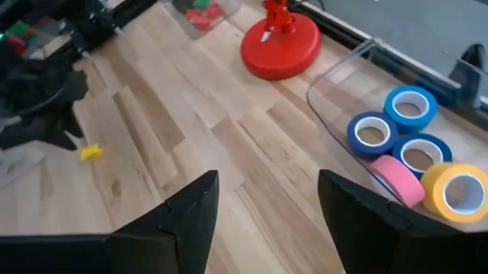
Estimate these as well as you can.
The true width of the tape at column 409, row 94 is 6 cm.
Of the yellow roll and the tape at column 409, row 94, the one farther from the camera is the tape.
